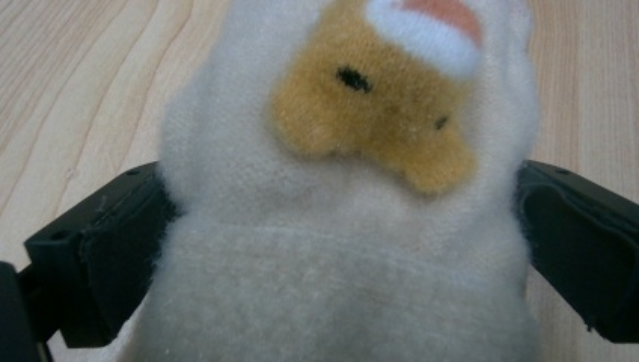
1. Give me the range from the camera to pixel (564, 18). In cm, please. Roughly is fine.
13 centimeters
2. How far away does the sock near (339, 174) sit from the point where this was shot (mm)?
65 millimeters
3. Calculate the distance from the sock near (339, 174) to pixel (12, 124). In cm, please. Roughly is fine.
12 centimeters
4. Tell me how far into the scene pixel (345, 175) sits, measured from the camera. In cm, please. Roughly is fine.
7 centimeters
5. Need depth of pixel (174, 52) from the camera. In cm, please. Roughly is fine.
12 centimeters
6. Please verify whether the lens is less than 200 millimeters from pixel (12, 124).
Yes
